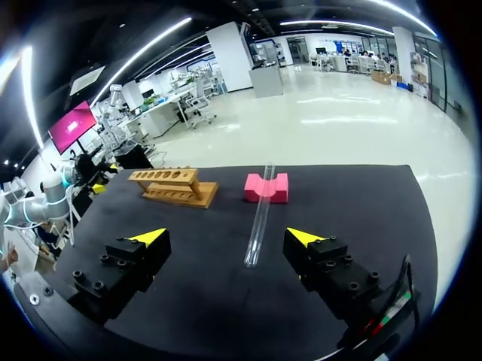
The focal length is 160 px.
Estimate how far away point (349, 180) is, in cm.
26.8
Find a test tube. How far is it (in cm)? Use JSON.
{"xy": [257, 236], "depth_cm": 25.1}
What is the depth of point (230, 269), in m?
0.219
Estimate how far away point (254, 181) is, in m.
0.300
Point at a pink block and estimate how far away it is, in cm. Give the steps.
Position in the image: (276, 189)
Edge pixels: (244, 188), (288, 188)
Size in pixels = 288 − 244 = 44 px
Actual size ≈ 8.0 cm
Depth = focal length × actual size / size in pixels = 160 × 8.0 / 44 = 29.1 cm
